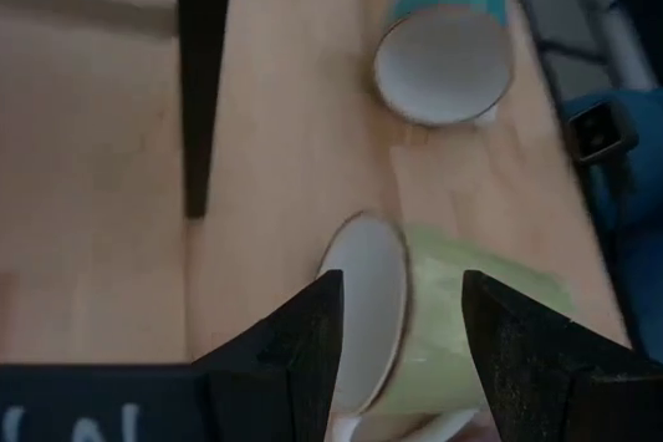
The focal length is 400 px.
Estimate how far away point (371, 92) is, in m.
0.31
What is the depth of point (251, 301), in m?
0.22
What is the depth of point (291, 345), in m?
0.07
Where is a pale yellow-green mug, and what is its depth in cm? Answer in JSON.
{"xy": [408, 374], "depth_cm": 16.5}
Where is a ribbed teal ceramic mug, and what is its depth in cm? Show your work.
Pixel: (443, 67)
Edges: (375, 59), (511, 59)
Apparent span = 511 - 375 = 136 px
Physical span: about 9.0 cm
Depth = focal length * physical span / apparent span = 400 * 9.0 / 136 = 26.5 cm
